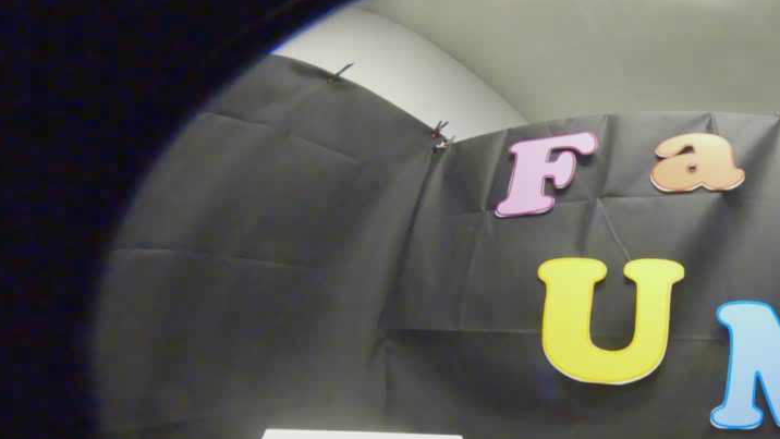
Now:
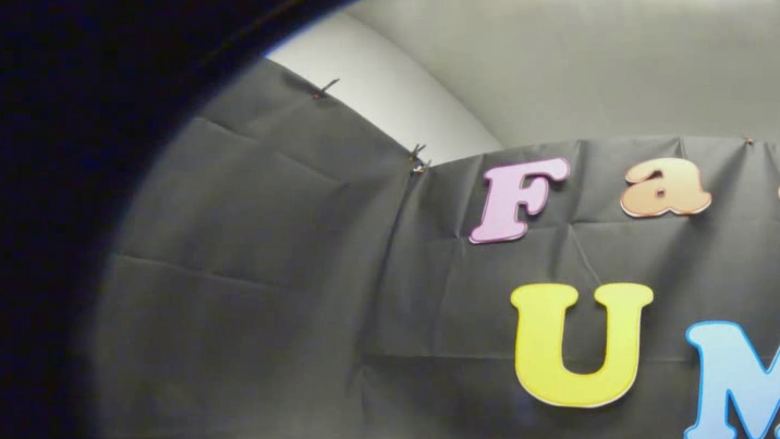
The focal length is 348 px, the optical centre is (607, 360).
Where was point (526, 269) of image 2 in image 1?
[554, 243]
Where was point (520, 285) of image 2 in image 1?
[547, 259]
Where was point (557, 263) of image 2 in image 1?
[585, 237]
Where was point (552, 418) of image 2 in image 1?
[579, 395]
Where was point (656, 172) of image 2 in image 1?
[687, 147]
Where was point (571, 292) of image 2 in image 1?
[600, 267]
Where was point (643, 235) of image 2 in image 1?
[674, 211]
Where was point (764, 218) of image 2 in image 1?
out of view
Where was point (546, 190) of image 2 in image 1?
[573, 163]
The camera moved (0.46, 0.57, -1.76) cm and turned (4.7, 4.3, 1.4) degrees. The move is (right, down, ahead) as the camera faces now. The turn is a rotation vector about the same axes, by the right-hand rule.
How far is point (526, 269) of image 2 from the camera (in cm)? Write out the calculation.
Same point in image 1: (554, 243)
Lens distortion: too large to triangulate
Depth by eye ≈ 90.3 cm
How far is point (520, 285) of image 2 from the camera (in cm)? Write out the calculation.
Same point in image 1: (547, 259)
Lens distortion: too large to triangulate
Depth by eye ≈ 89.7 cm
